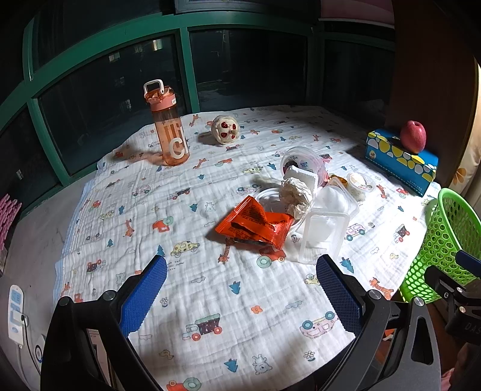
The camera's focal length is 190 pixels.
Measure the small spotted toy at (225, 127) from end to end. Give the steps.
Real span ≈ 8.2 cm
Edges: (212, 135), (237, 122)
Span in the image = √((237 − 212)² + (135 − 122)²) = 28 px
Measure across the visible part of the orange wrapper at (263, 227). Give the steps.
Real span ≈ 9.7 cm
Edges: (229, 213), (285, 237)
Span in the image = √((285 − 229)² + (237 − 213)²) = 61 px
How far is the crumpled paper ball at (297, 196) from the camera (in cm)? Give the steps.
Real span ≈ 4.8 cm
Edges: (284, 204), (310, 190)
Span in the image = √((310 − 284)² + (204 − 190)²) = 30 px
Distance from the camera = focal length × real span / span in the image = 190 × 4.8 / 30 = 30.4 cm
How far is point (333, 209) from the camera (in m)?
0.29
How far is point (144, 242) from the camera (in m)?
0.30
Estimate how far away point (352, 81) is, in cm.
57.9
